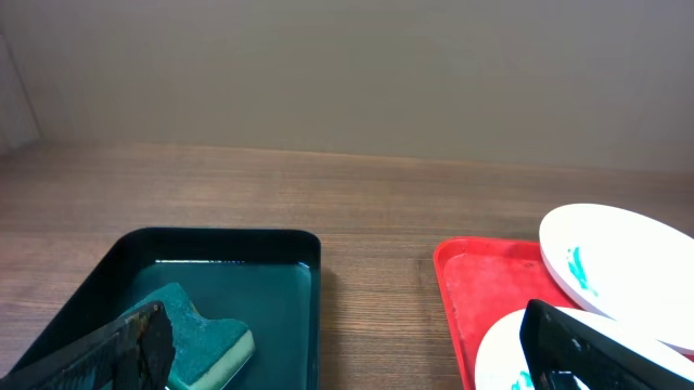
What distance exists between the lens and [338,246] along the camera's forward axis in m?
0.394

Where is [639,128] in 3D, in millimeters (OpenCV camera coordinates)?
(493, -115, 589)

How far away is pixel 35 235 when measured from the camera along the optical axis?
38.2 cm

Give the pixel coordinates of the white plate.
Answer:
(618, 260)

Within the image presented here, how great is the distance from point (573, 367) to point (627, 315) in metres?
0.325

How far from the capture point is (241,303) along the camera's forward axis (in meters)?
0.313

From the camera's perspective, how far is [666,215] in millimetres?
495

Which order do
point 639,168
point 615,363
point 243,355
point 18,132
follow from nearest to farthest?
point 615,363
point 243,355
point 18,132
point 639,168

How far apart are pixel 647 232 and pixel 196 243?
1.596 feet

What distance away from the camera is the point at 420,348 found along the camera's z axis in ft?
0.939

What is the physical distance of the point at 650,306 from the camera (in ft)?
1.081

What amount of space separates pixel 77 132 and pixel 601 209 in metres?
0.792

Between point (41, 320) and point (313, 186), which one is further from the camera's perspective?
point (313, 186)

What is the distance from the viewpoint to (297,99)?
561 millimetres

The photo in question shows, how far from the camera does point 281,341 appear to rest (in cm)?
28.2

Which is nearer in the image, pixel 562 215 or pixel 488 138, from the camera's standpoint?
pixel 562 215

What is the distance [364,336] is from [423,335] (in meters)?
0.050

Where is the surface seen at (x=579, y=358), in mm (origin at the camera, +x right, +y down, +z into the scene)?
(49, 34, 73)
